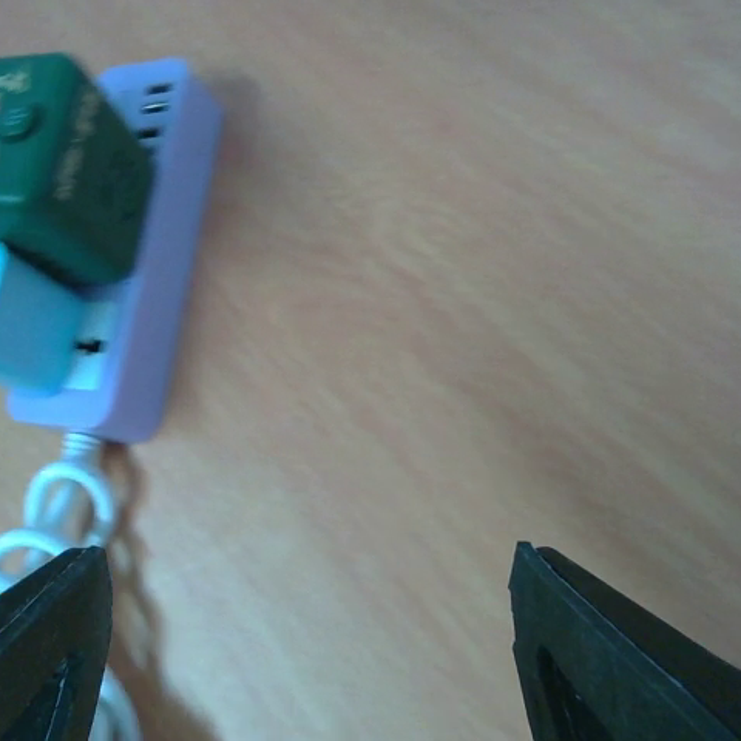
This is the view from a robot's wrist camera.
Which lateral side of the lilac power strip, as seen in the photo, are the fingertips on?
right
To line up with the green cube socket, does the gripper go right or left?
left
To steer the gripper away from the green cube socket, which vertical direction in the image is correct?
down
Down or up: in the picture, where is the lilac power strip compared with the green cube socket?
down
